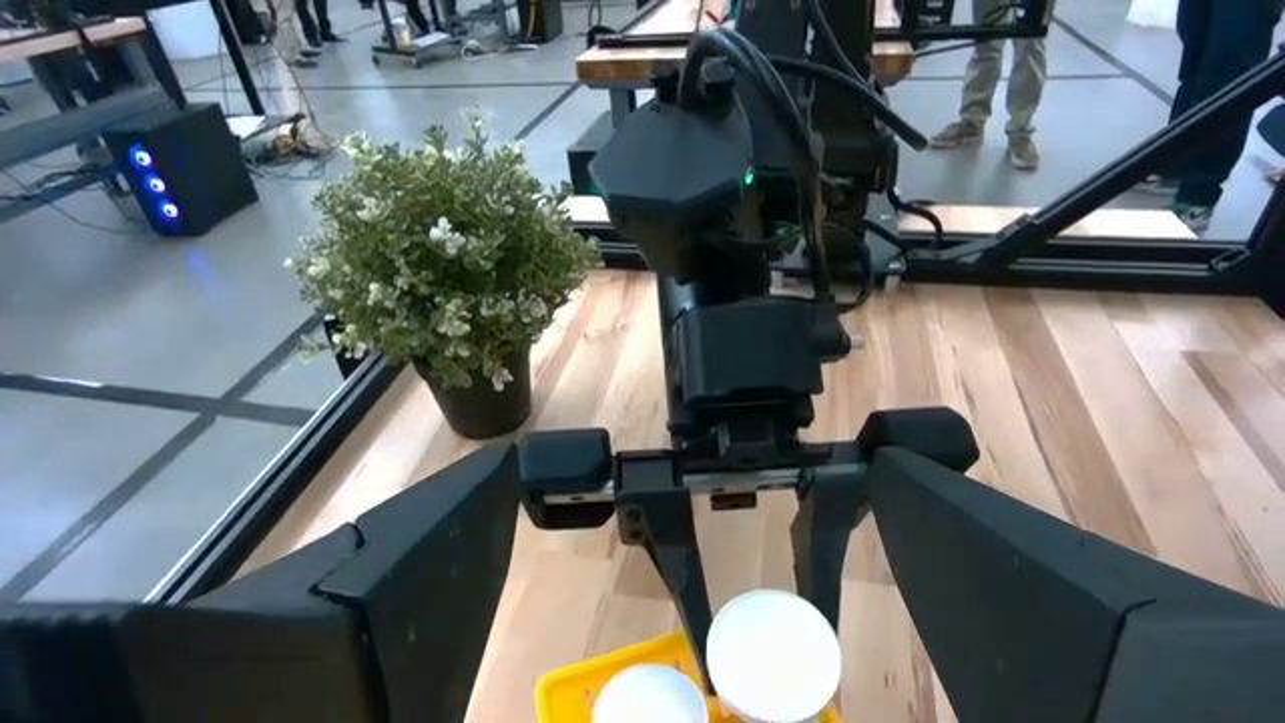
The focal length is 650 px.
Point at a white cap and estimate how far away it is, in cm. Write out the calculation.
Pixel: (774, 655)
Edges: (707, 656), (840, 656)
Apparent span = 840 - 707 = 133 px
Physical span ≈ 4.3 cm
Depth = focal length · physical span / apparent span = 650 · 4.3 / 133 = 21.0 cm
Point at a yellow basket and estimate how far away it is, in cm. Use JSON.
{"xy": [569, 689], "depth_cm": 27.1}
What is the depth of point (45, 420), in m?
1.90
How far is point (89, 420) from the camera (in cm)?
188.4
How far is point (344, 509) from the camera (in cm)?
42.9
